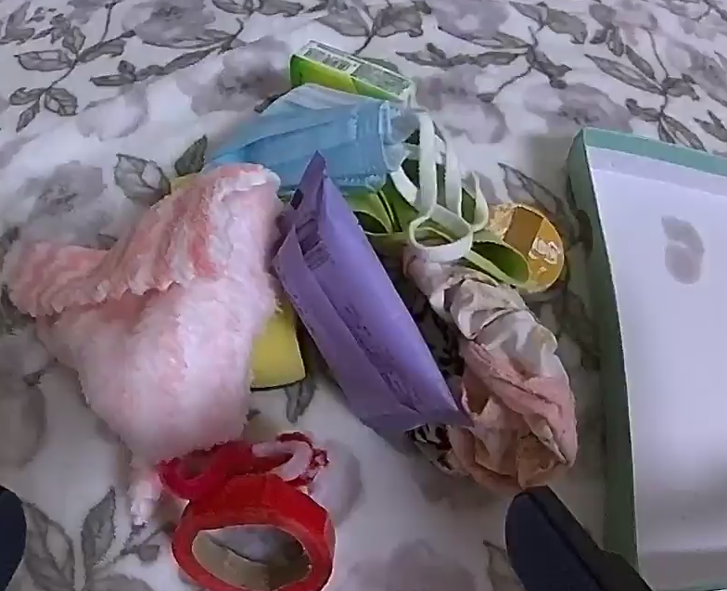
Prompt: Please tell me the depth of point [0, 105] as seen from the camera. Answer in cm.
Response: 32.5 cm.

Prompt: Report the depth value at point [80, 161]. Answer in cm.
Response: 29.8 cm.

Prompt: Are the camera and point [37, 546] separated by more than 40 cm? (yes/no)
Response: No.

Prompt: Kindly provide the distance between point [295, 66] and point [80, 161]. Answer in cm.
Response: 13.7 cm.

